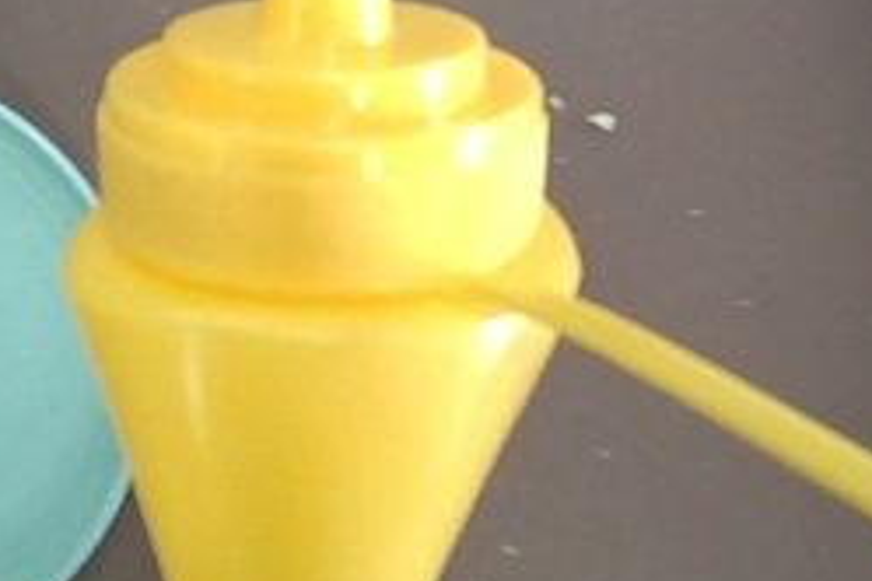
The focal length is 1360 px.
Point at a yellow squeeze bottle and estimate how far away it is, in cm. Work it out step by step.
Position in the image: (323, 152)
Opposite edges: (103, 377), (575, 257)
Size in pixels = sqrt((575 - 103)^2 + (377 - 257)^2) = 487 px
Physical size: about 3.9 cm
Depth = focal length * physical size / size in pixels = 1360 * 3.9 / 487 = 10.9 cm
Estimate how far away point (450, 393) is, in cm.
10.6
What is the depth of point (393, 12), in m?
0.116
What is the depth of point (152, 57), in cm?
11.3
